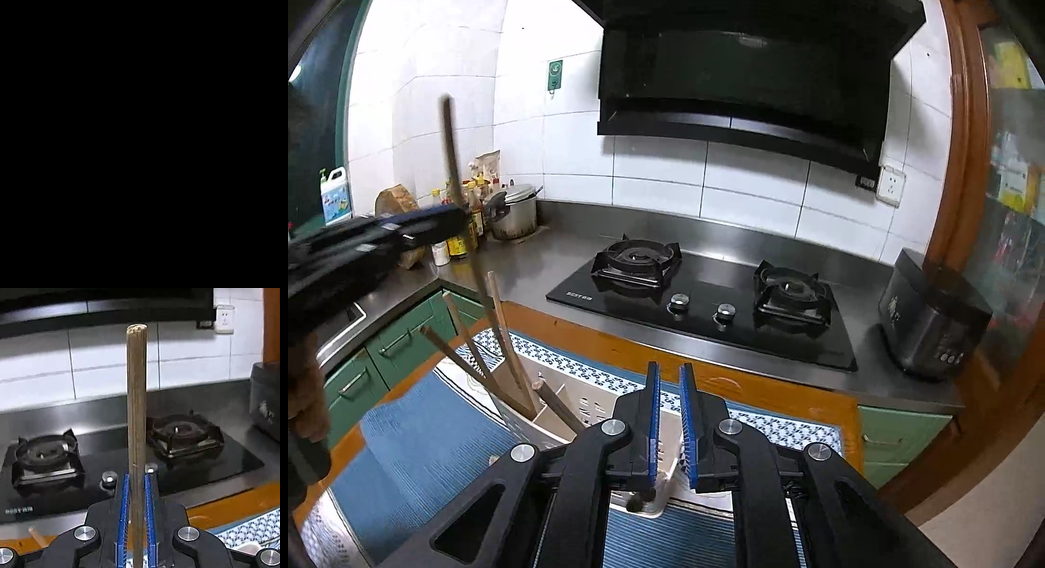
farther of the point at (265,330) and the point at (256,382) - The point at (265,330)
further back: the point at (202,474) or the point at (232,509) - The point at (202,474)
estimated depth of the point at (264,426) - 841 mm
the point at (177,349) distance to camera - 997 mm
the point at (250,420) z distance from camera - 982 mm
